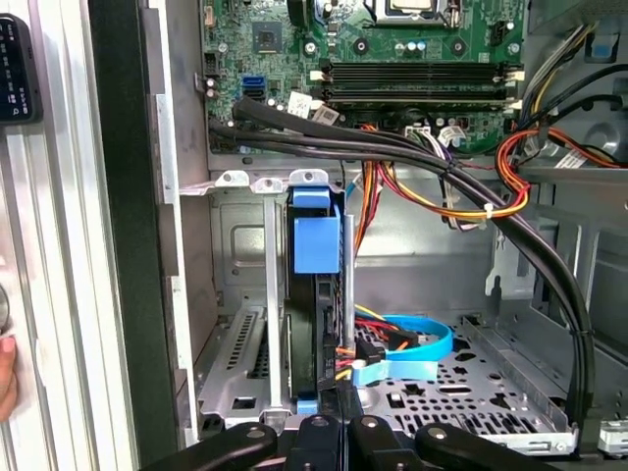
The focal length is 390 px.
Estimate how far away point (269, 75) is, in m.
0.296
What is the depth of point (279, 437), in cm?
10.8
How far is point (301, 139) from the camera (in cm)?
23.7
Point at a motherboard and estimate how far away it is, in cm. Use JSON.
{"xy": [391, 64], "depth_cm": 29.0}
